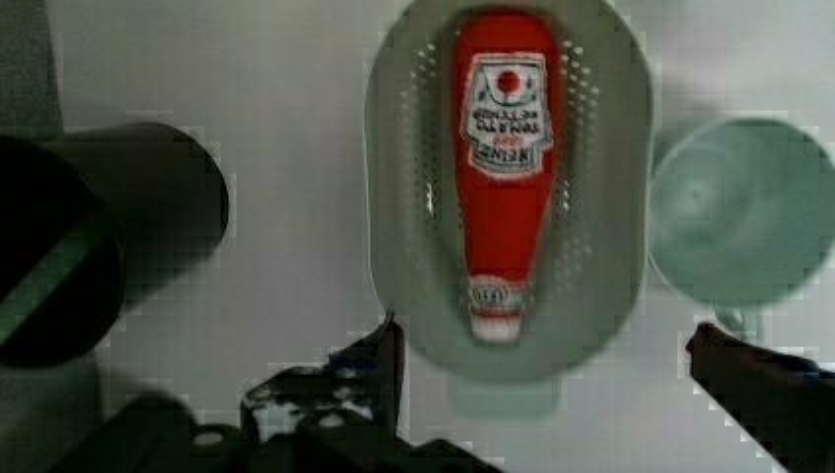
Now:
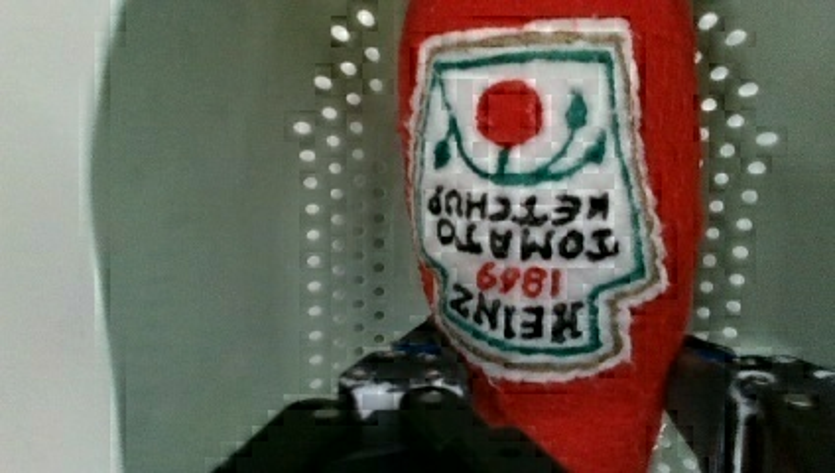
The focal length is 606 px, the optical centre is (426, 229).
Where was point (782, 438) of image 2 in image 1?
on the gripper
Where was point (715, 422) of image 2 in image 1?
on the gripper
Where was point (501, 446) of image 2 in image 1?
on the gripper
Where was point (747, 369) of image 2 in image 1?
on the gripper
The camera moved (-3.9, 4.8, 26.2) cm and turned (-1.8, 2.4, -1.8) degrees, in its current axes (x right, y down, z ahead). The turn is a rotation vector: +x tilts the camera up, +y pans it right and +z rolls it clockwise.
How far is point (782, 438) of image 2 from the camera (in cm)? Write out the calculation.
Match in image 1: it moves with the camera, so can't triangulate
Depth ≈ 10.2 cm
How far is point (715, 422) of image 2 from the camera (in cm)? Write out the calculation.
Match in image 1: it moves with the camera, so can't triangulate
Depth ≈ 12.8 cm
